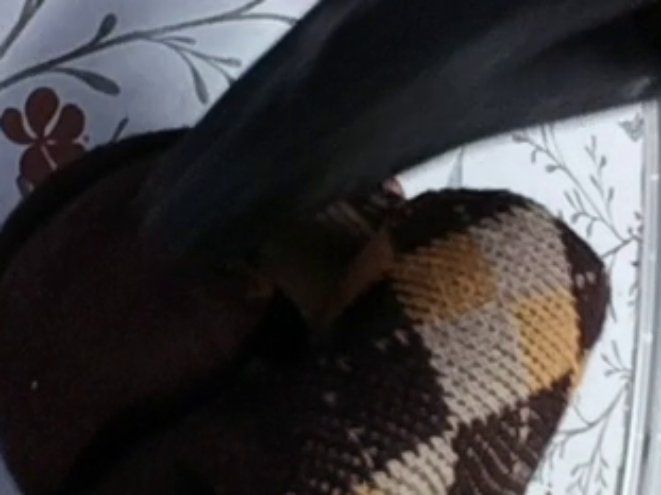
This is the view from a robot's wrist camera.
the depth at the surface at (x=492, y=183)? Roughly 18.4 centimetres from the viewpoint.
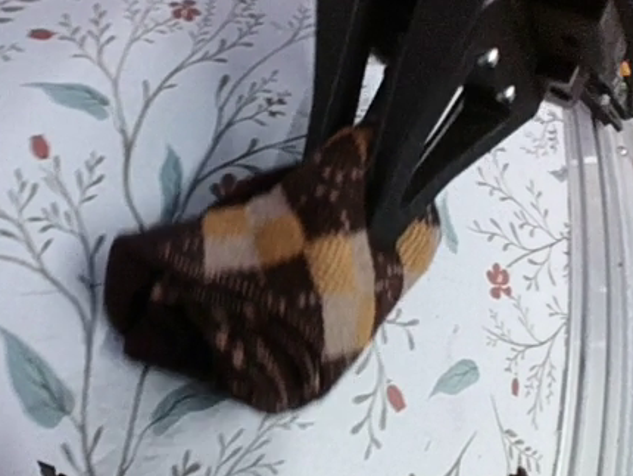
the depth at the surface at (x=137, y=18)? Roughly 17.7 centimetres from the viewpoint.
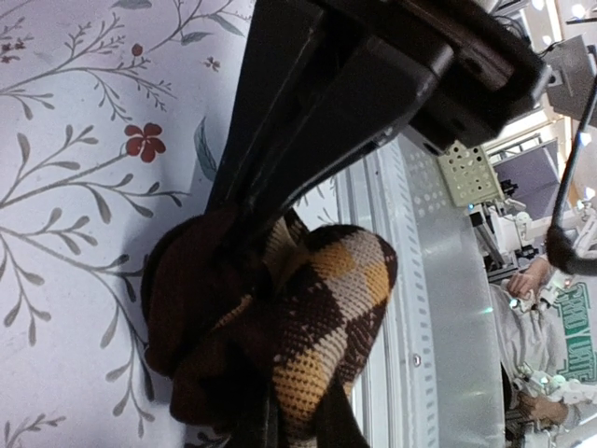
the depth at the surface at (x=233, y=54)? Roughly 16.8 centimetres from the viewpoint.
